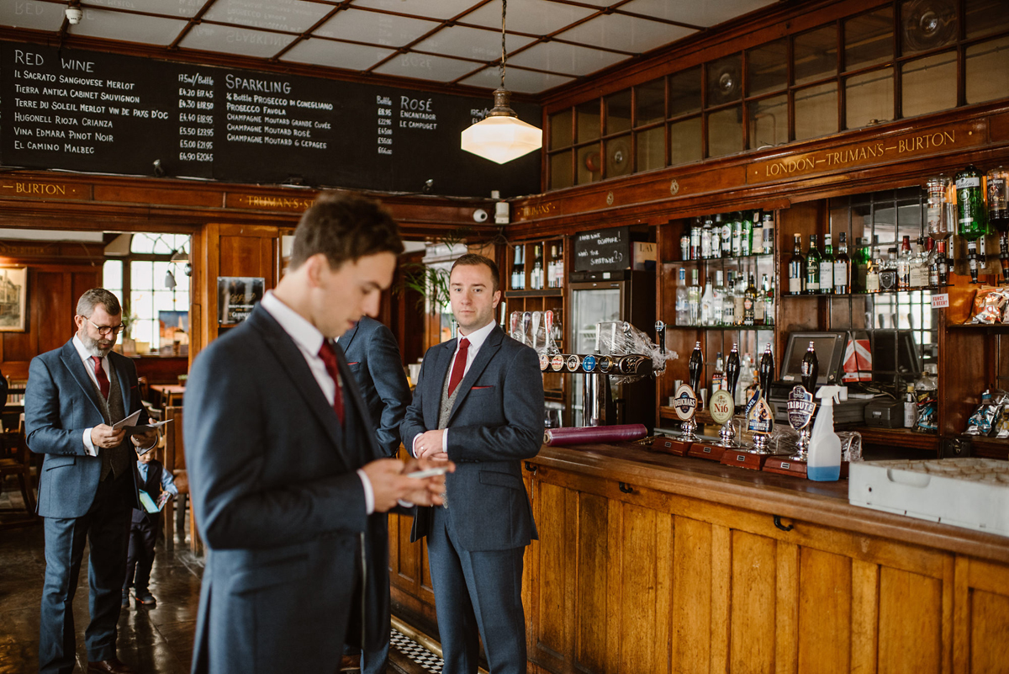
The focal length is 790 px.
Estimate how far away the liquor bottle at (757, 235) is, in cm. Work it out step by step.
Edge pixels: (756, 211), (757, 254)
Real size ≈ 28.5 cm
Size in the image = √((757 - 756)² + (254 - 211)²) = 43 px
Distance from the camera = focal length × real size / size in the image = 790 × 28.5 / 43 = 523.6 cm
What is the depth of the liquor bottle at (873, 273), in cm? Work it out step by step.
Edge pixels: (875, 248), (875, 293)
Real size ≈ 26.4 cm
Size in the image = 293 - 248 = 45 px
Distance from the camera = focal length × real size / size in the image = 790 × 26.4 / 45 = 463.5 cm
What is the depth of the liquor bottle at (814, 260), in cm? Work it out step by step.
Edge pixels: (814, 234), (811, 294)
Real size ≈ 37.8 cm
Size in the image = √((814 - 811)² + (294 - 234)²) = 60 px
Distance from the camera = focal length × real size / size in the image = 790 × 37.8 / 60 = 497.7 cm
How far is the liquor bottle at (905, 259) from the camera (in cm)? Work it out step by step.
Edge pixels: (905, 235), (902, 290)
Real size ≈ 31.5 cm
Size in the image = √((905 - 902)² + (290 - 235)²) = 55 px
Distance from the camera = focal length × real size / size in the image = 790 × 31.5 / 55 = 452.5 cm
